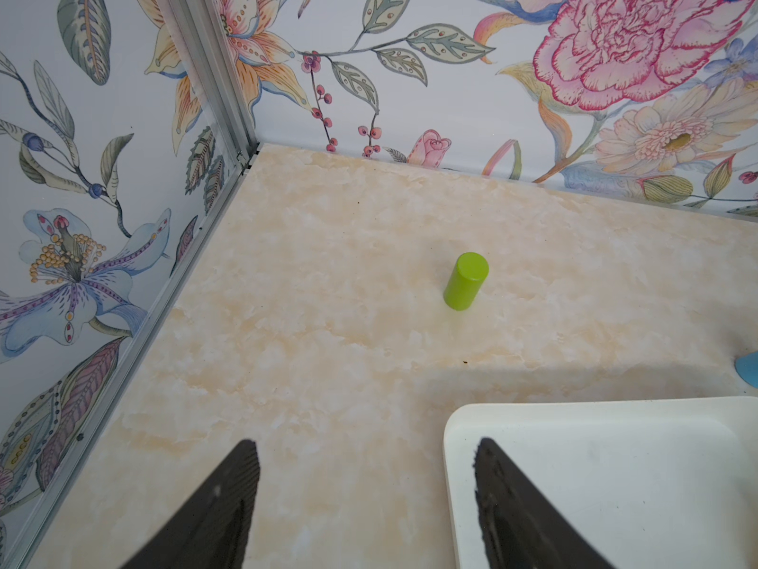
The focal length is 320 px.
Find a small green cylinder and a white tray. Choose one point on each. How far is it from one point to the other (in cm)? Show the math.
Small green cylinder: pixel (472, 267), depth ≈ 28.6 cm
White tray: pixel (661, 475), depth ≈ 25.7 cm
Difference in the image plane ≈ 21.3 cm
Depth difference = 28.6 − 25.7 = 2.9 cm
Total distance = √(difference in the image plane² + depth difference²) = √(21.3² + 2.9²) = 21.5 cm
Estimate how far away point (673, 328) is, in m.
0.32
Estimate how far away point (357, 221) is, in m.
0.39
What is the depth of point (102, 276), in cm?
31.4
